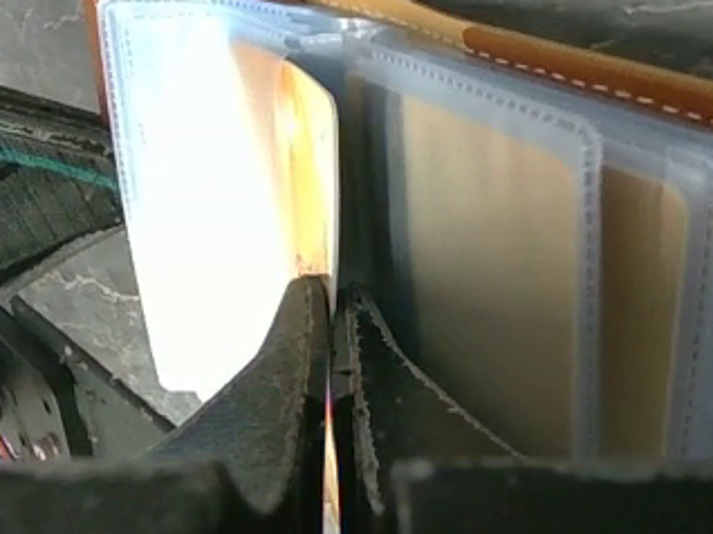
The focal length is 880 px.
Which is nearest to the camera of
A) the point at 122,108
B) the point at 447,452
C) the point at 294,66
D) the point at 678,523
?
the point at 678,523

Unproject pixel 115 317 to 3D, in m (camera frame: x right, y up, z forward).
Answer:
(-0.074, -0.015, 0.270)

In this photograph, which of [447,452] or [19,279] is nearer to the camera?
[447,452]

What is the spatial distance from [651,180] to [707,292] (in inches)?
0.52

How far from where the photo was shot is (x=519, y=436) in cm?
12.1

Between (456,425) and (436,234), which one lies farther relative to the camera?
(436,234)

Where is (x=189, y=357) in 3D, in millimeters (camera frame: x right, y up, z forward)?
(-38, -21, 204)

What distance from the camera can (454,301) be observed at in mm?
124

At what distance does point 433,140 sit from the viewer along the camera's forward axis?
0.116 m

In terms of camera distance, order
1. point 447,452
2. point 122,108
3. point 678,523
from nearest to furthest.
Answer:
point 678,523, point 447,452, point 122,108

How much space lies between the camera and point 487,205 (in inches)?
4.35

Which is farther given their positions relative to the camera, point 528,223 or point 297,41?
point 297,41

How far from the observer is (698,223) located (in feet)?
0.286

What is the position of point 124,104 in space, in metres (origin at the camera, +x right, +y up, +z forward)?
(-0.047, 0.033, 0.175)

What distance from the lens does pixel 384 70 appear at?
122 mm

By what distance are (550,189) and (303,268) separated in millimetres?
64

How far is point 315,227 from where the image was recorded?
0.465ft

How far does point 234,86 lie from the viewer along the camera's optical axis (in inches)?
6.29

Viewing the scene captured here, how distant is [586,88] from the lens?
0.101m

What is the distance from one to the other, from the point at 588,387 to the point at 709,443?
1.5 centimetres

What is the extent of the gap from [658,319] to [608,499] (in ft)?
0.217

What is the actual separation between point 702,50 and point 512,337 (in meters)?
0.043

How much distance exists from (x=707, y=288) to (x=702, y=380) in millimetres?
12
